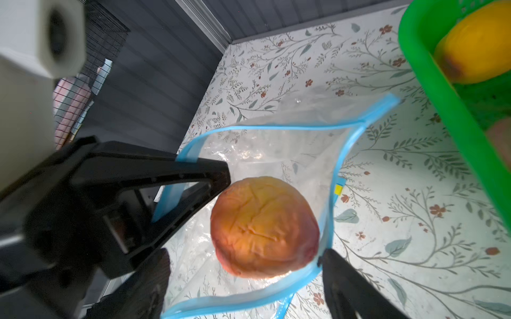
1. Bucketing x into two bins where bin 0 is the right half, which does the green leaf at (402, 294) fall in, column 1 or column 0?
Column 0
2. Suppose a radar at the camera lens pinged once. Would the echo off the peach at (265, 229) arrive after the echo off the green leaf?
No
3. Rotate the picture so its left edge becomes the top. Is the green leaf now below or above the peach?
Below
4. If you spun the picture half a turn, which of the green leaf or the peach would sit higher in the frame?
The green leaf
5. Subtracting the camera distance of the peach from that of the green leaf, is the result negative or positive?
Positive
